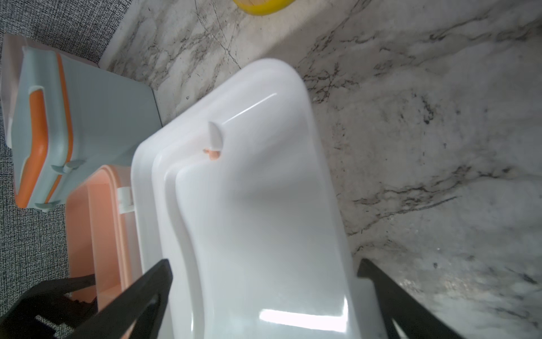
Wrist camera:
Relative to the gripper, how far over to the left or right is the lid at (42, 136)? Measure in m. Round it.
0.26 m left
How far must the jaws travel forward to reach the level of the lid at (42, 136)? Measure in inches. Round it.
Around 6 in
